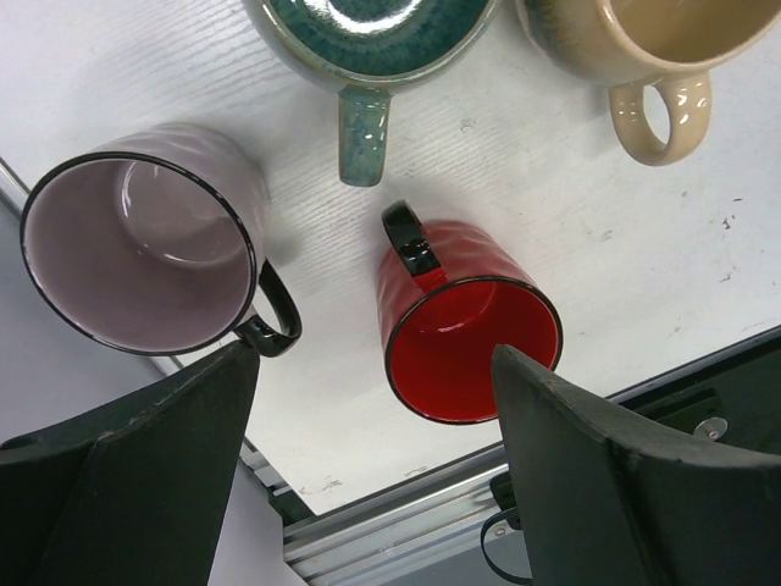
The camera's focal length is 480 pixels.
The red mug seen at [483, 305]: which way does the green mug seen at [364, 49] have to move to get there, right or left? -> Right
Relative to the tan mug seen at [630, 45], is the gripper on the right or the left in this photo? -> Left
Holding the camera still, in which sideways direction must the mauve mug seen at [142, 231] be moved to be centred in the image? -> Right
If the robot picked up the tan mug seen at [630, 45], which way would it have to carry it in the image to reach the red mug seen at [483, 305], down or up? -> Down
To bring the mauve mug seen at [142, 231] over to the green mug seen at [364, 49], does the robot need to move it down or up in the image? -> Up
